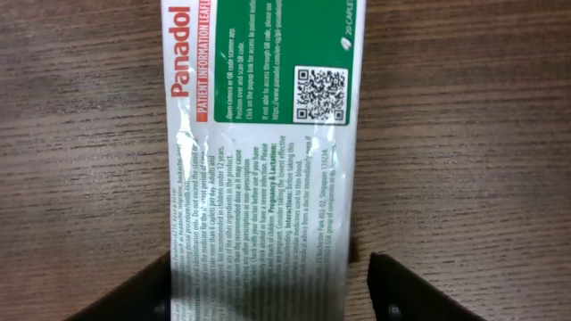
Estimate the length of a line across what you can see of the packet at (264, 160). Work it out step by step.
Actual size ≈ 4.7 cm
Edge pixels: (169, 160), (353, 160)
Size in the image = 353 - 169 = 184 px
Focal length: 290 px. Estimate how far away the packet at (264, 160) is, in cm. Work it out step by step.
Depth = focal length * actual size / size in the image = 290 * 4.7 / 184 = 7.4 cm
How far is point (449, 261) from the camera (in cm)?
10.7
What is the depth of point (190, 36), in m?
0.070
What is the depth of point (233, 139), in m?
0.072
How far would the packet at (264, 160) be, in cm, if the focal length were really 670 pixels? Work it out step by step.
Depth = focal length * actual size / size in the image = 670 * 4.7 / 184 = 17.1 cm
